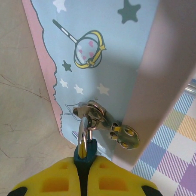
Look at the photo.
Could you estimate how far the tin at (110, 43) is from the fingertips of the gripper, in inches? A rough figure will do. Leave out the unit. 3
